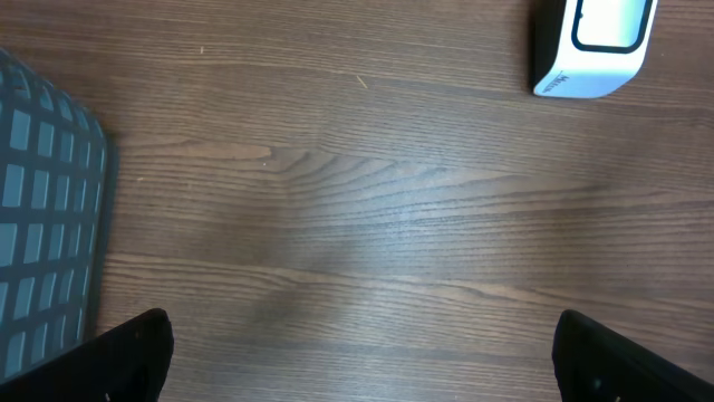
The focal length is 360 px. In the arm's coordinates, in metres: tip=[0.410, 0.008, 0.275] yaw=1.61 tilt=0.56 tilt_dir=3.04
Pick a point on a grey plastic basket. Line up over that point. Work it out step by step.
Grey plastic basket: at (58, 155)
Going straight down, the gripper lands at: (333, 262)
Error right in the picture: about -0.213 m
Error up in the picture: about 0.084 m
Picture right, in the arm's axes = (cos(yaw), sin(yaw)) = (cos(1.61), sin(1.61)) = (-0.039, 0.999)
Picture up, in the arm's axes = (-sin(yaw), cos(yaw)) = (-0.999, -0.039)
Move = error right * picture right + error up * picture up = -0.213 * (-0.039, 0.999) + 0.084 * (-0.999, -0.039) = (-0.076, -0.216) m
Goal = tip + move = (0.410, 0.008) + (-0.076, -0.216) = (0.334, -0.208) m
Distance to move = sqrt((-0.076)^2 + (-0.216)^2) = 0.229 m
Already lined up (within 0.02 m)? 0.229 >= 0.02, so no
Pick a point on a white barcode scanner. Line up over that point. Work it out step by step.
White barcode scanner: at (591, 32)
Going straight down, the gripper lands at: (333, 262)
Error right in the picture: about 0.243 m
Error up in the picture: about 0.223 m
Picture right, in the arm's axes = (cos(yaw), sin(yaw)) = (cos(1.61), sin(1.61)) = (-0.039, 0.999)
Picture up, in the arm's axes = (-sin(yaw), cos(yaw)) = (-0.999, -0.039)
Move = error right * picture right + error up * picture up = 0.243 * (-0.039, 0.999) + 0.223 * (-0.999, -0.039) = (-0.232, 0.234) m
Goal = tip + move = (0.410, 0.008) + (-0.232, 0.234) = (0.178, 0.242) m
Distance to move = sqrt((-0.232)^2 + 0.234^2) = 0.330 m
Already lined up (within 0.02 m)? 0.330 >= 0.02, so no
